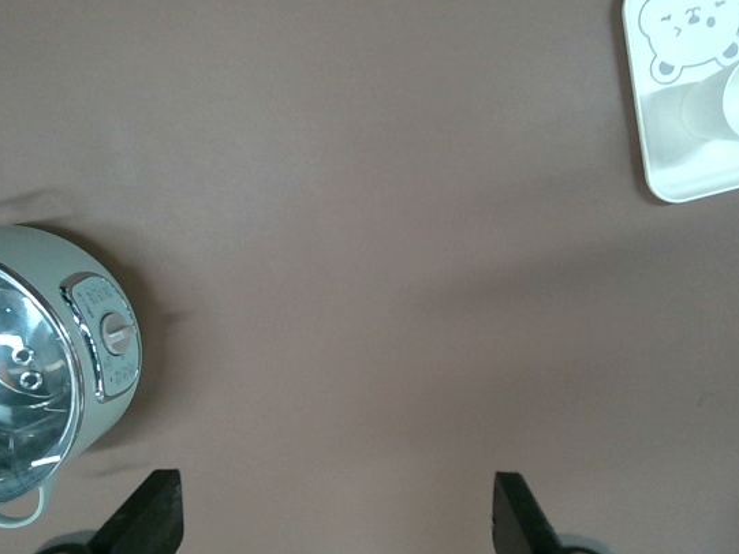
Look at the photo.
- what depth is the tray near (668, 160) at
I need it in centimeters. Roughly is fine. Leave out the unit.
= 54
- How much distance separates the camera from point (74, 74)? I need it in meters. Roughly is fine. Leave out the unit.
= 0.53
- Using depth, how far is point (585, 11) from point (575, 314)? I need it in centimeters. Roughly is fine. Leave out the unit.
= 30
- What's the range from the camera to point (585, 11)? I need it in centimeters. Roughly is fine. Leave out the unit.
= 52
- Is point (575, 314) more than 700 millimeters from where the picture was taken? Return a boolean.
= False
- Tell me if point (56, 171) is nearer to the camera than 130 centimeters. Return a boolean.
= True
